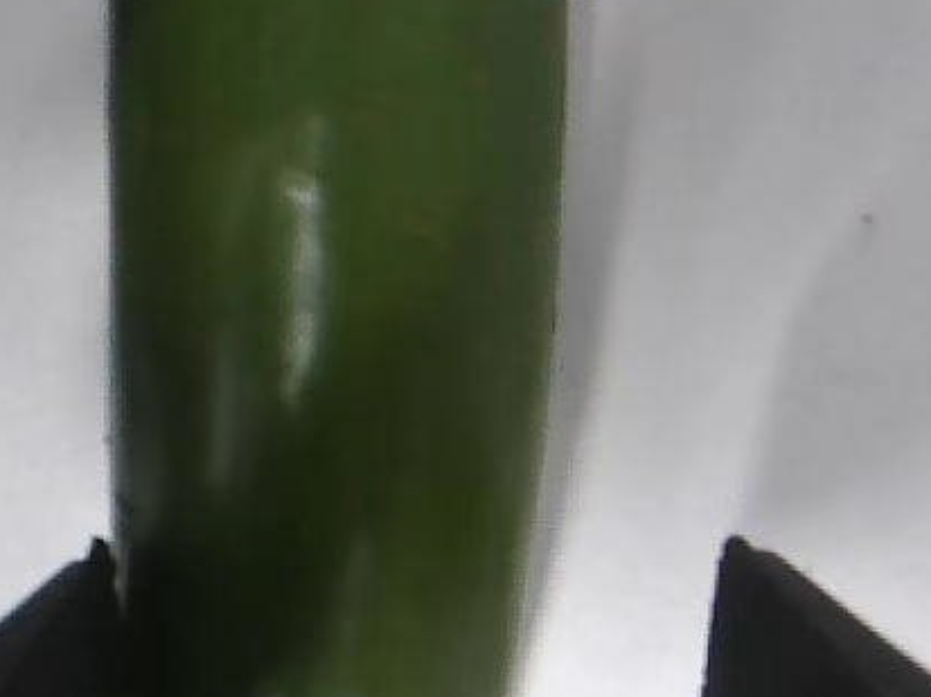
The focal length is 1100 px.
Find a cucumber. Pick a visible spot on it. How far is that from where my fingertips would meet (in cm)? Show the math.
Where the fingertips would meet: pixel (416, 630), depth ≈ 12.1 cm
Cucumber: pixel (334, 350), depth ≈ 10.0 cm
Ahead = object depth - fingertip depth = 10.0 - 12.1 = -2.1 cm
Right of the fingertips ≈ -0.7 cm
Down from the fingertips ≈ -3.0 cm
Distance = √(ahead² + right² + down²) = √((-2.1)² + (-0.7)² + (-3.0)²) = 3.7 cm
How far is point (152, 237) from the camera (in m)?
0.102
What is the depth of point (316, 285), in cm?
9.8
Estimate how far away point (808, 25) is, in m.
0.126
